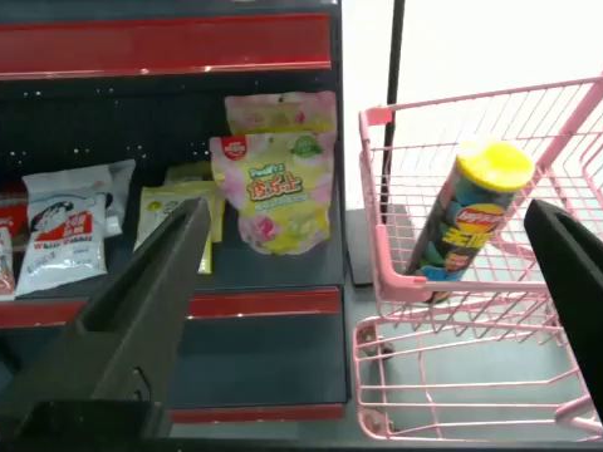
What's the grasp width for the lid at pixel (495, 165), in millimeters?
My estimate is 64 mm.

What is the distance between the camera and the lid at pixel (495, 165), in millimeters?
It's about 357 mm away.

